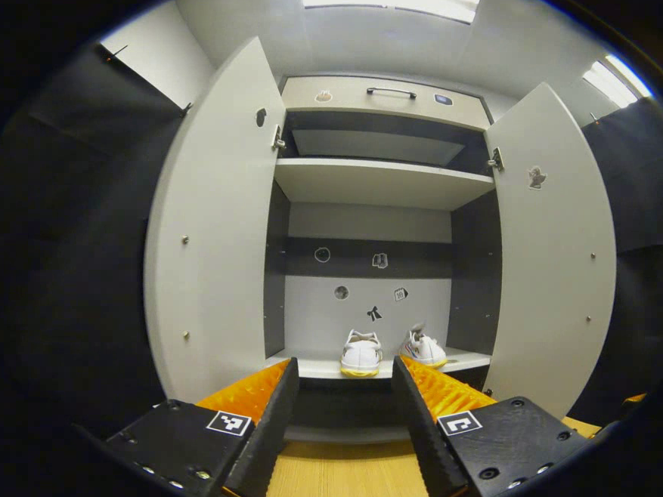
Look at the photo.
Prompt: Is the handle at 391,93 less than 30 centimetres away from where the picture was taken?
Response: no

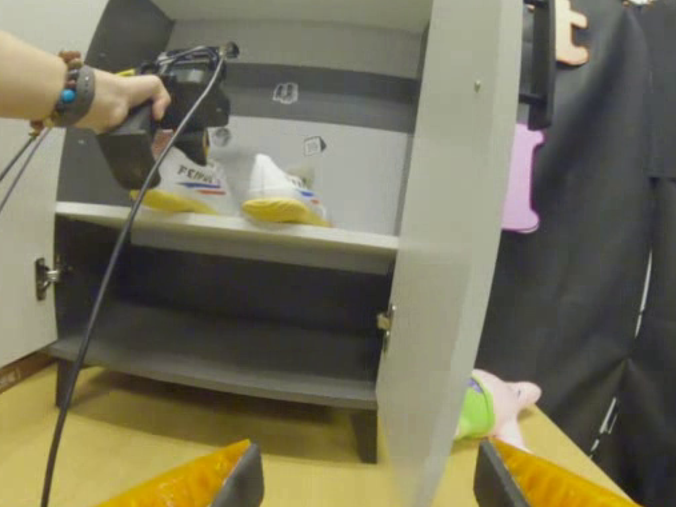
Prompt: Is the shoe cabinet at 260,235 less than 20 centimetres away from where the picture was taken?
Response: no

